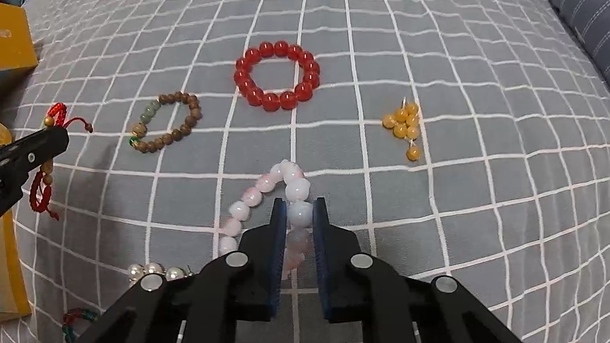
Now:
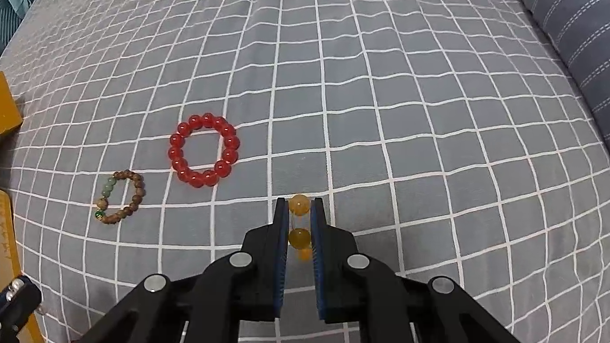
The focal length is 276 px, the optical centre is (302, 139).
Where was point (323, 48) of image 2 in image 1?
[390, 5]
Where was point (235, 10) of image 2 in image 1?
out of view
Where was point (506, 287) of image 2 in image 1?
[572, 230]
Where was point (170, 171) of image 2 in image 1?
[234, 95]
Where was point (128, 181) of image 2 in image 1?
[178, 104]
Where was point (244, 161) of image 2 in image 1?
[327, 87]
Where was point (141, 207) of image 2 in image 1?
[195, 131]
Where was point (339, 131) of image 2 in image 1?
[419, 71]
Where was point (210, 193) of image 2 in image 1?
[288, 116]
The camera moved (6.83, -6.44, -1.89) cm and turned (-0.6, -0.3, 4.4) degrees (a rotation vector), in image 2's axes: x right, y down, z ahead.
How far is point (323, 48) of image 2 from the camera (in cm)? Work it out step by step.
In image 1: (390, 5)
Lens distortion: too large to triangulate
Estimated depth: about 29.9 cm
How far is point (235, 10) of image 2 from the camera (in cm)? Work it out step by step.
In image 1: out of view, so can't triangulate
Estimated depth: about 35.4 cm
